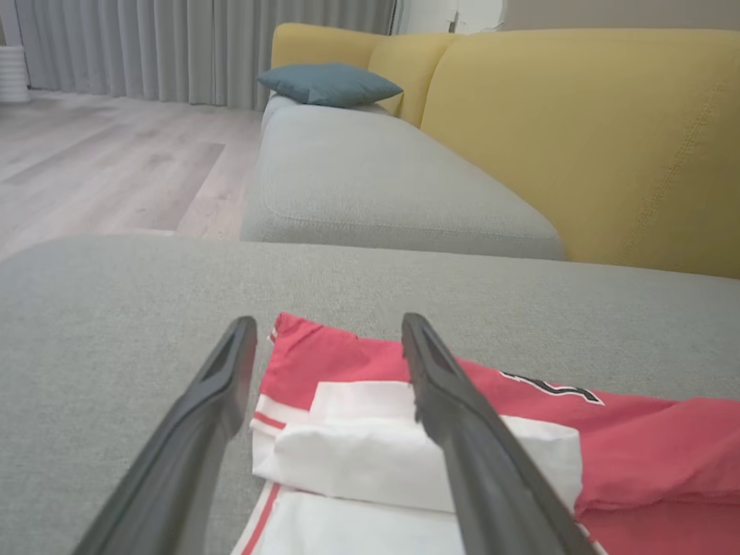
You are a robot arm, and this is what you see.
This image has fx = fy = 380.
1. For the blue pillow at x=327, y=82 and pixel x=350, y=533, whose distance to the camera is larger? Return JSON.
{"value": "blue pillow at x=327, y=82"}
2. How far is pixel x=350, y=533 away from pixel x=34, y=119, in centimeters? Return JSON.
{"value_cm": 302.0}
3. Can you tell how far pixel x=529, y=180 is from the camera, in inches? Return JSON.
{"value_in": 34.3}
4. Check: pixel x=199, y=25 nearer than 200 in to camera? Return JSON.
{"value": true}
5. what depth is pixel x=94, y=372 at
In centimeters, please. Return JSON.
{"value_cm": 20.9}
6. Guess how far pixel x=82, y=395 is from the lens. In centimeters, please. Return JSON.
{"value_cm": 19.4}
